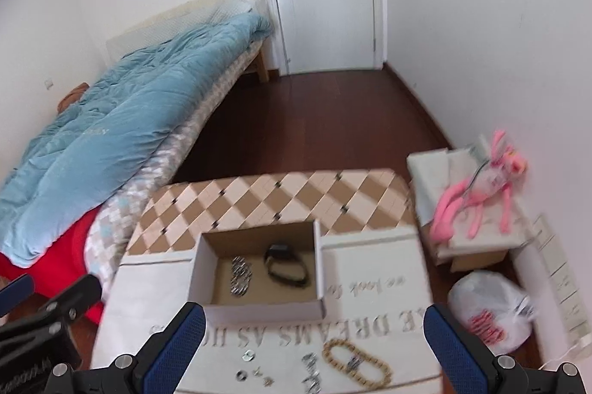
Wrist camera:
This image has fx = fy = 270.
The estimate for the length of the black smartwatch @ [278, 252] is 3.2 inches.
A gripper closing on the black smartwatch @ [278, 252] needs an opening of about 2.1 inches.
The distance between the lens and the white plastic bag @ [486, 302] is 23.9 inches.
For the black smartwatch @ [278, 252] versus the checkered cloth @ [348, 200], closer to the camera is the black smartwatch.
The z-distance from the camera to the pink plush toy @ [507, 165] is 24.3 inches.
